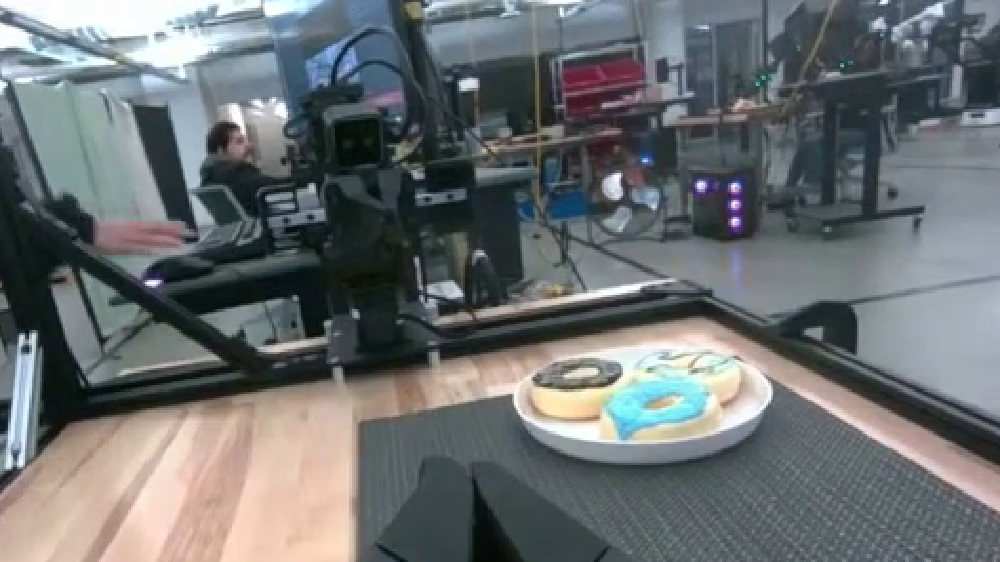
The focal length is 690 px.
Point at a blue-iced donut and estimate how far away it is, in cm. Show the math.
Position in the image: (664, 409)
Edges: (603, 410), (721, 410)
Span in the image = 721 - 603 = 118 px
Actual span ≈ 8.0 cm
Depth = focal length × actual span / span in the image = 690 × 8.0 / 118 = 46.8 cm
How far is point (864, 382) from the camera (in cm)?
53.5
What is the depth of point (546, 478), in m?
0.479
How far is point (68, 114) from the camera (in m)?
2.802
